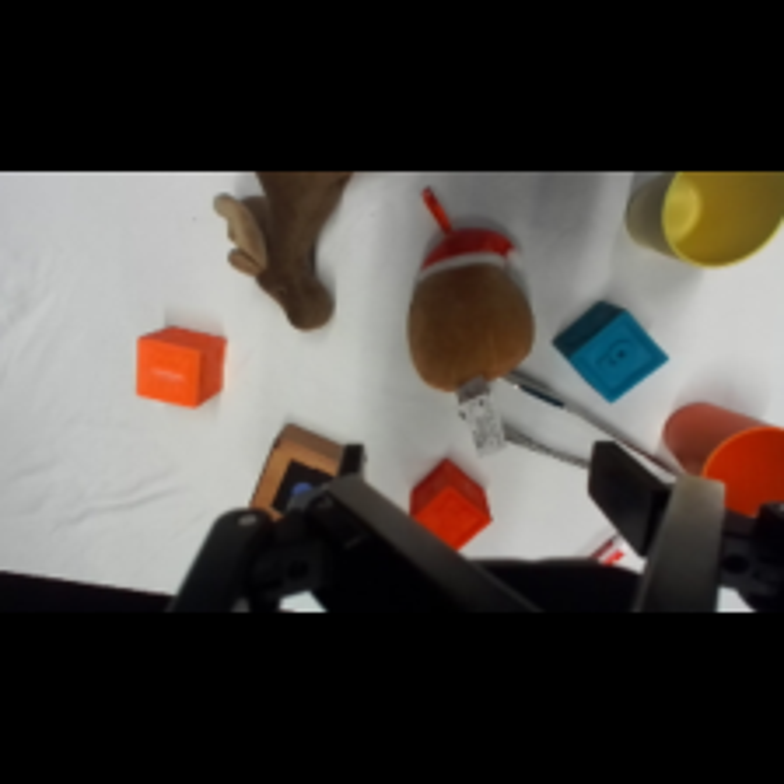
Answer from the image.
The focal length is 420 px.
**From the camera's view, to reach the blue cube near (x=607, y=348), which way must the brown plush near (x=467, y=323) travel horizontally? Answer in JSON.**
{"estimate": "right"}

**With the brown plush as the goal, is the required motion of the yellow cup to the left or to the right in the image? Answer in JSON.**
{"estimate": "left"}

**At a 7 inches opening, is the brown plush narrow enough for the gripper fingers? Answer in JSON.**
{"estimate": true}

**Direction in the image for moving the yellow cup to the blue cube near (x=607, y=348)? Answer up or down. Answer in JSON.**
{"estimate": "down"}

